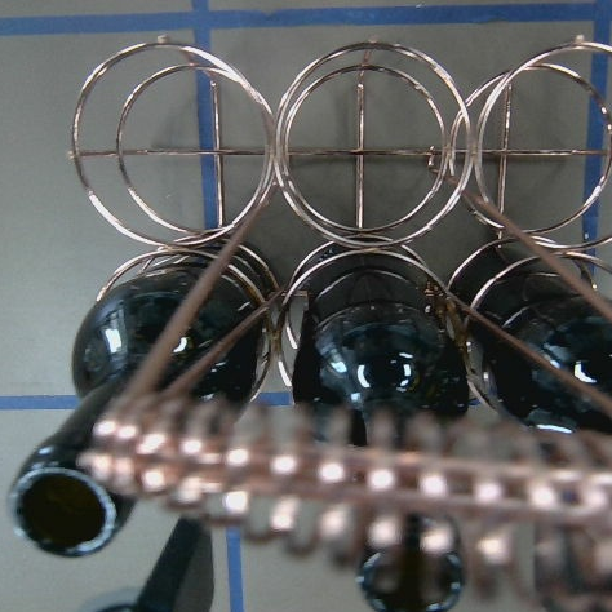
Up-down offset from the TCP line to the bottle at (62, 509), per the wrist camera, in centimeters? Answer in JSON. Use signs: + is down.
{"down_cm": -1.2}
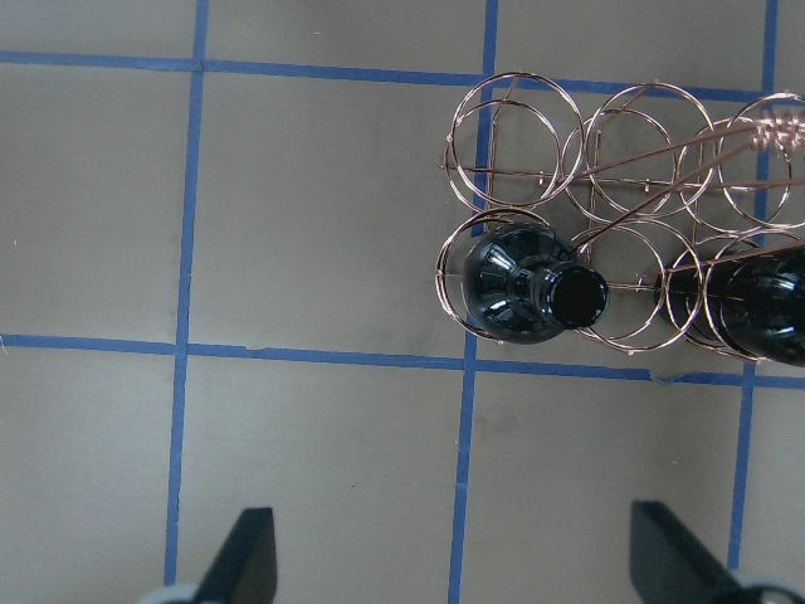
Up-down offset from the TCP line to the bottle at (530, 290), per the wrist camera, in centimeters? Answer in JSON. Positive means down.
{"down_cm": -5.3}
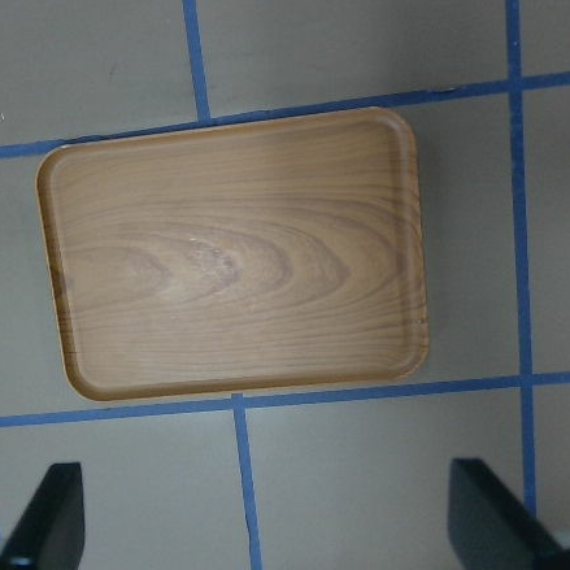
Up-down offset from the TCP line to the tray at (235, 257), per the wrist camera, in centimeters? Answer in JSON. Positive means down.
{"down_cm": -2.3}
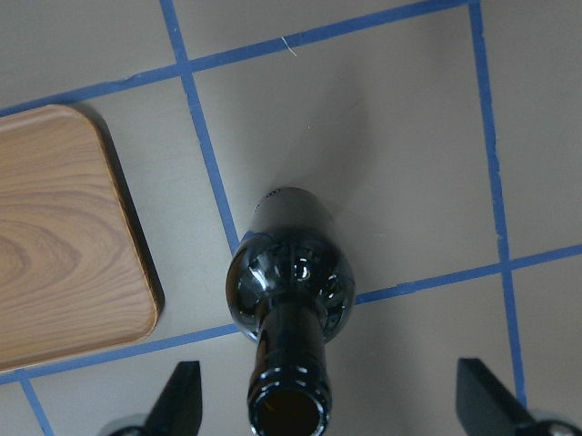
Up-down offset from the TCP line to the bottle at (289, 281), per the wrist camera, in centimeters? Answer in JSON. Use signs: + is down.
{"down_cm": -2.3}
